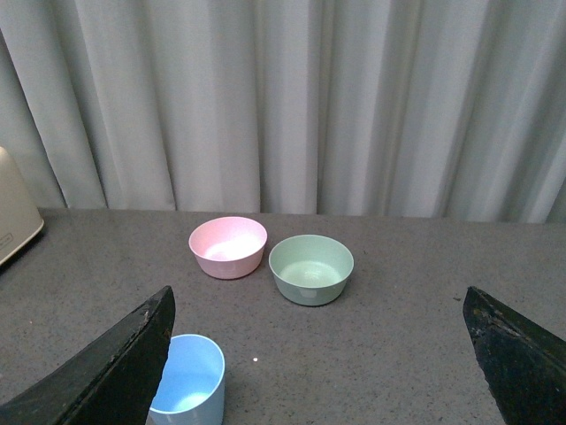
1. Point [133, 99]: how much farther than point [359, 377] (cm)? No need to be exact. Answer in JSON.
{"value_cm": 20}
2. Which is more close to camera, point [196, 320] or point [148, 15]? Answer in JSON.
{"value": "point [196, 320]"}
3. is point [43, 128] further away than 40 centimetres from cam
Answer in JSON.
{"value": true}
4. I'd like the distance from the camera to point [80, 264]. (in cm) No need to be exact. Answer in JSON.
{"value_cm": 56}
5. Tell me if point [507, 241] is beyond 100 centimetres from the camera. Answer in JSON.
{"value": false}
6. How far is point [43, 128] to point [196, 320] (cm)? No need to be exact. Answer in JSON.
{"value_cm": 45}
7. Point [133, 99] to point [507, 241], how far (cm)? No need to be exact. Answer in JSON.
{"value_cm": 69}
